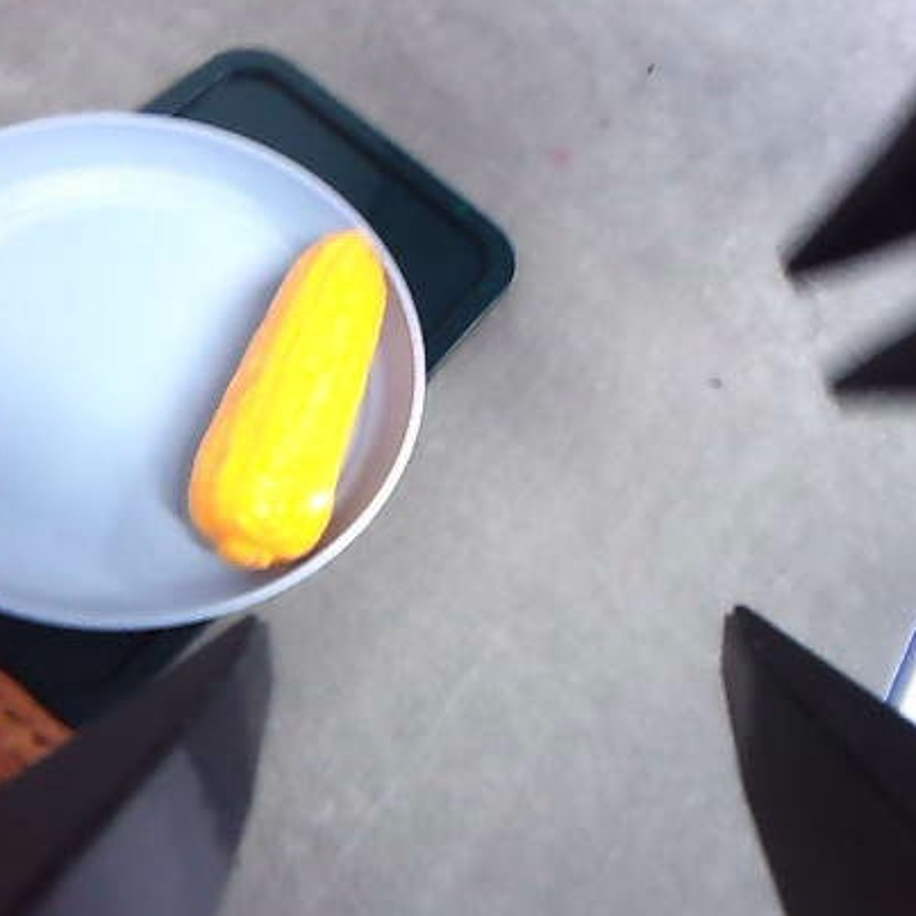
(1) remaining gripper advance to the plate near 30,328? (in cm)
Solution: Around 26.3 cm.
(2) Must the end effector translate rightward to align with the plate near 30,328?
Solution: No.
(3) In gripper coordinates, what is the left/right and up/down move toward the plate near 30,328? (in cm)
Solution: 17.5 cm to the left, 4.1 cm down.
